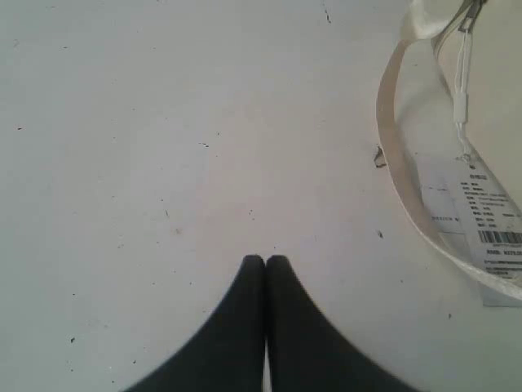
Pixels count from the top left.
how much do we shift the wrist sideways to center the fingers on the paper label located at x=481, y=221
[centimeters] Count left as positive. -14.1
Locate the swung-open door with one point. swung-open door not found
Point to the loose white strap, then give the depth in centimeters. x=391, y=163, 28.9 centimetres
